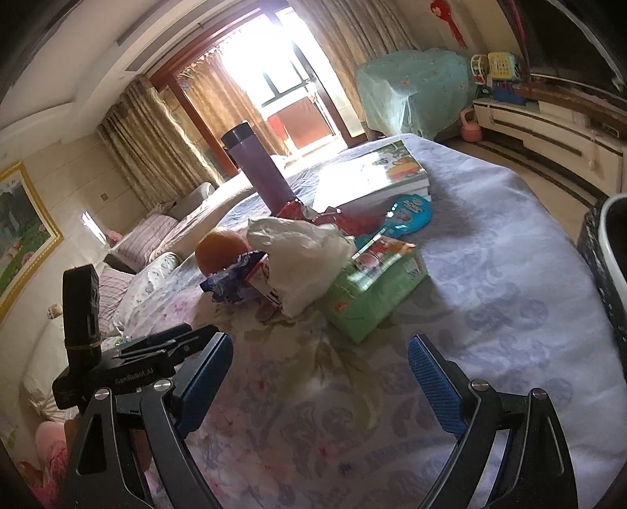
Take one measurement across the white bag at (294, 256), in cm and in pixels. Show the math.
Real span ≈ 5.6 cm
Endpoints: (269, 269), (341, 234)
Span in pixels = √((341 - 269)² + (269 - 234)²) = 80 px
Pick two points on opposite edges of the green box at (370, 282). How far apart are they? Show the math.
Real span ≈ 4.7 cm
Endpoints: (350, 262), (394, 306)
Span in pixels = √((394 - 350)² + (306 - 262)²) = 62 px
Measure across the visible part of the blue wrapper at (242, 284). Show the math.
Real span ≈ 4.4 cm
Endpoints: (230, 266), (252, 299)
Span in pixels = √((252 - 230)² + (299 - 266)²) = 40 px
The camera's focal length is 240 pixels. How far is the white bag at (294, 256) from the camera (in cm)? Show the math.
Distance = focal length × real span / span in pixels = 240 × 5.6 / 80 = 16.8 cm
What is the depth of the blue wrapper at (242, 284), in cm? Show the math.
Distance = focal length × real span / span in pixels = 240 × 4.4 / 40 = 26.4 cm
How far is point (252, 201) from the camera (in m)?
0.616
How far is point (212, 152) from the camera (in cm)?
196.5
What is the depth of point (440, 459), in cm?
8.4
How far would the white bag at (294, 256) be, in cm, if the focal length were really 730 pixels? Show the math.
Distance = focal length × real span / span in pixels = 730 × 5.6 / 80 = 51.1 cm
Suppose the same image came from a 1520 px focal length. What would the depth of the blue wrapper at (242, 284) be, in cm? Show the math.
Distance = focal length × real span / span in pixels = 1520 × 4.4 / 40 = 167.2 cm
